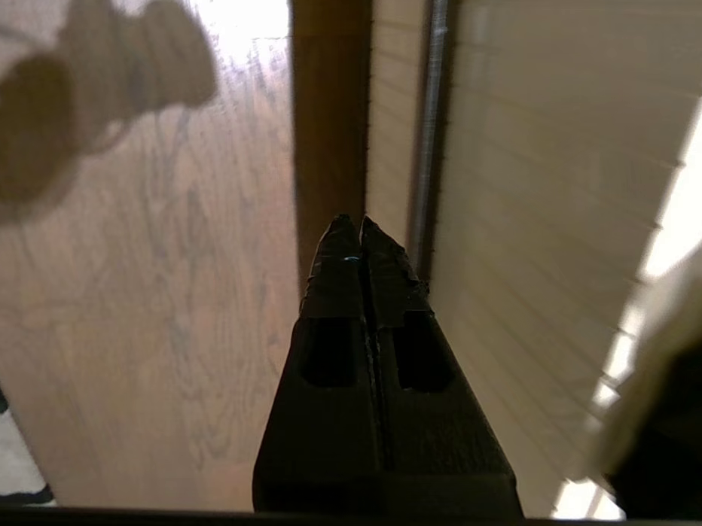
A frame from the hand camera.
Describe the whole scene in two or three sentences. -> A pair of dark gripper fingers points up from the bottom of the view, with the tips close together. On the left is a light wood-grained surface with soft shadows on it, bordered by a darker brown strip. On the right is a beige surface with thin parallel lines, along with bright patches and a blurry object at the edge.
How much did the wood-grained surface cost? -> Can't tell from a photo
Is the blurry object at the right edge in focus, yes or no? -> No
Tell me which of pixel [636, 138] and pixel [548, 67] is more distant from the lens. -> Pixel [548, 67]
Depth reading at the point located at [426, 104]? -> Around 11.0 inches
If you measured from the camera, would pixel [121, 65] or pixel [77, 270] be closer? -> Pixel [121, 65]
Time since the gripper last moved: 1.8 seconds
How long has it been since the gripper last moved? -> 1.8 seconds
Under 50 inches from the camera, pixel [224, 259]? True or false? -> True
